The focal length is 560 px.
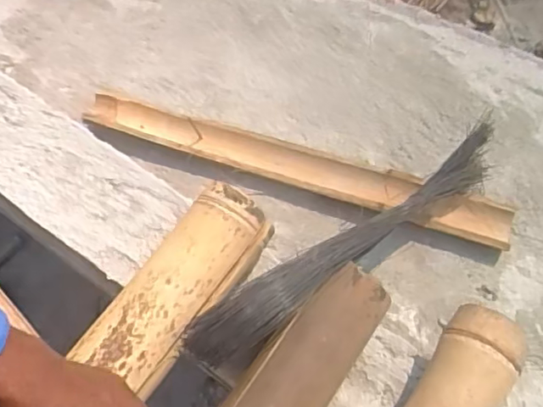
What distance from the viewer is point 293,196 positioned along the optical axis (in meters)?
0.729

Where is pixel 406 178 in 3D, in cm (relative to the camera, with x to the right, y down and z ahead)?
(17.1, -3.2, 71.4)

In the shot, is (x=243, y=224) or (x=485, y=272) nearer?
(x=243, y=224)

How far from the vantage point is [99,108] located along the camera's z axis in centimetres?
78.4

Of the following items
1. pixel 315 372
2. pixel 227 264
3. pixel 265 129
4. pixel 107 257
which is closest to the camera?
pixel 315 372

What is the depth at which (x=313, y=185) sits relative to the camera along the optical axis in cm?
72.0

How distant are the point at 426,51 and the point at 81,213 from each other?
1.832ft

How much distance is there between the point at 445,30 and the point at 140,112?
48.8 centimetres

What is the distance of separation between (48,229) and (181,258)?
8.38 inches

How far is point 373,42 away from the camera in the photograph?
2.868ft

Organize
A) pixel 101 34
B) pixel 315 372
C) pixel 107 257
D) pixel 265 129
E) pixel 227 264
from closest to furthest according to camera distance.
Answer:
pixel 315 372 < pixel 227 264 < pixel 107 257 < pixel 265 129 < pixel 101 34

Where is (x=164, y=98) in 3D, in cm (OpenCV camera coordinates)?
(-15.8, -15.4, 83.1)

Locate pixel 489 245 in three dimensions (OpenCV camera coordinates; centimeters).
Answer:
(26.4, 5.1, 68.5)

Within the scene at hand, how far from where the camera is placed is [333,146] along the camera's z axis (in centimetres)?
78.7

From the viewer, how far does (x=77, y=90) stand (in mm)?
840

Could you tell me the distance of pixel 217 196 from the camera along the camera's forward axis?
0.578 m

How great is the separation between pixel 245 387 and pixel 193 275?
0.384 feet

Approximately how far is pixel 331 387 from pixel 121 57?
1.976 feet

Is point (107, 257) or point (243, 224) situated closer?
point (243, 224)

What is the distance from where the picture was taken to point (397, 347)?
0.588m

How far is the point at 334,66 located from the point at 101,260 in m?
0.444

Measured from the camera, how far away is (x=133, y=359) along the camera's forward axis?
0.514 meters

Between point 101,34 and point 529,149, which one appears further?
point 101,34
